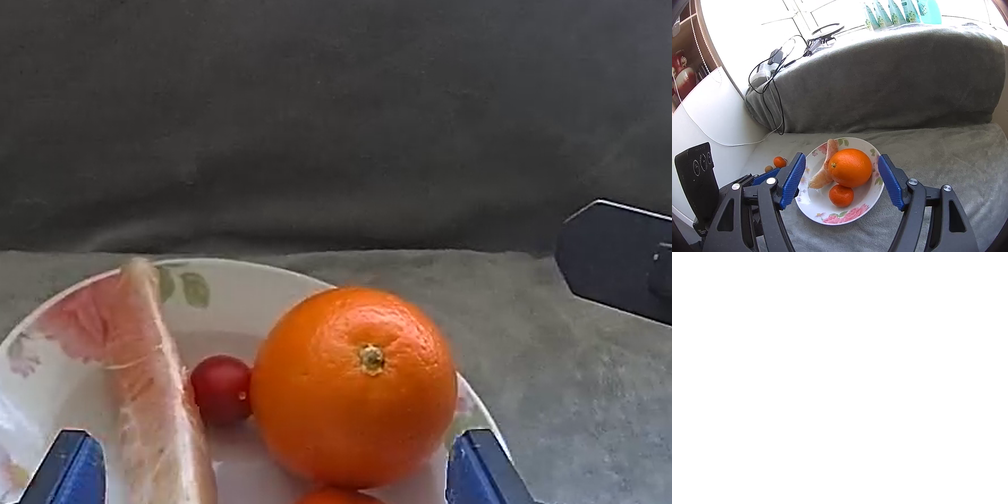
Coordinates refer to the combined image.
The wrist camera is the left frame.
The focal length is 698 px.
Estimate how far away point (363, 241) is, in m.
0.364
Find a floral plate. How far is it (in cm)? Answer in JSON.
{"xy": [20, 417], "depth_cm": 20.0}
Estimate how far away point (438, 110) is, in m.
0.331
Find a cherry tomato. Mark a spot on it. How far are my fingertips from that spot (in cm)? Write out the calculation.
Where the fingertips would meet: pixel (275, 444), depth: about 13.1 cm
Cherry tomato: pixel (220, 389), depth: about 23.3 cm
Forward = object depth - fingertip depth = 23.3 - 13.1 = 10.2 cm
Right of the fingertips: about -1.9 cm
Down from the fingertips: about 0.8 cm
Straight-line distance = sqrt(forward^2 + right^2 + down^2) = sqrt(10.2^2 + (-1.9)^2 + 0.8^2) = 10.4 cm
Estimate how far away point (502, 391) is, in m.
0.298
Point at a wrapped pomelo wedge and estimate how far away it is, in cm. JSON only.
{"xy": [166, 428], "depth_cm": 19.7}
